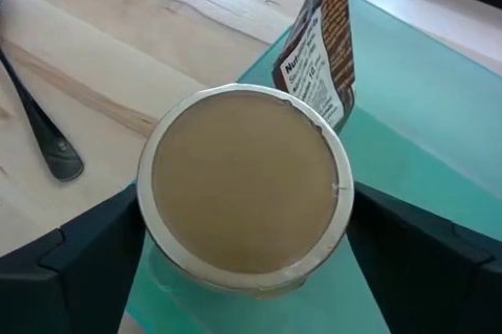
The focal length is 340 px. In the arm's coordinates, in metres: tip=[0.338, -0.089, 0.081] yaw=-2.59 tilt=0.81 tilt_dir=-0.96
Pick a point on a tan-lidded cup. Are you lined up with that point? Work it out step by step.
Tan-lidded cup: at (244, 181)
Spot straight below the gripper: (253, 201)
Gap right in the image ≈ -0.004 m
Gap up in the image ≈ 0.000 m
Image right, in the arm's axes = (cos(yaw), sin(yaw)) = (cos(-2.59), sin(-2.59)) = (-0.852, -0.524)
Image up, in the arm's axes = (-sin(yaw), cos(yaw)) = (0.524, -0.852)
Move = gap right · image right + gap up · image up = -0.004 · (-0.852, -0.524) + 0.000 · (0.524, -0.852) = (0.003, 0.002) m
Goal = tip + move = (0.338, -0.089) + (0.003, 0.002) = (0.341, -0.087) m
Length of the move = √(0.003² + 0.002²) = 0.004 m
Lined up (within 0.02 m)? 0.004 < 0.02, so yes
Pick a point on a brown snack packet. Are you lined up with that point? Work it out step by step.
Brown snack packet: at (313, 70)
Spot straight below the gripper: (253, 201)
Gap right in the image ≈ 0.026 m
Gap up in the image ≈ 0.056 m
Image right, in the arm's axes = (cos(yaw), sin(yaw)) = (cos(-2.59), sin(-2.59)) = (-0.852, -0.524)
Image up, in the arm's axes = (-sin(yaw), cos(yaw)) = (0.524, -0.852)
Move = gap right · image right + gap up · image up = 0.026 · (-0.852, -0.524) + 0.056 · (0.524, -0.852) = (0.007, -0.061) m
Goal = tip + move = (0.338, -0.089) + (0.007, -0.061) = (0.345, -0.150) m
Length of the move = √(0.007² + (-0.061)²) = 0.061 m
Lined up (within 0.02 m)? 0.061 ≥ 0.02, so no
